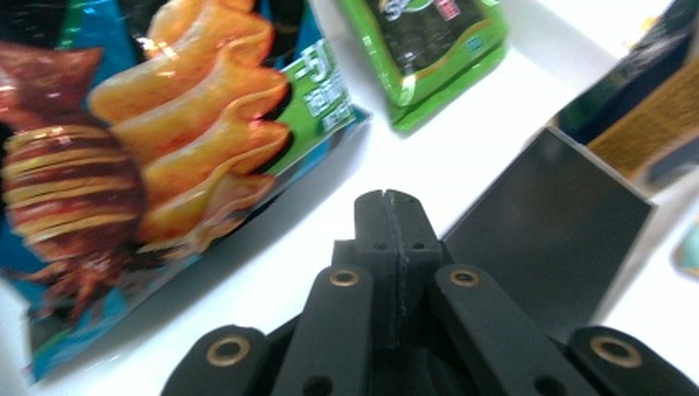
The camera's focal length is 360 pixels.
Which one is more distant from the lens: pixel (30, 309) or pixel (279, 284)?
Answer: Pixel (279, 284)
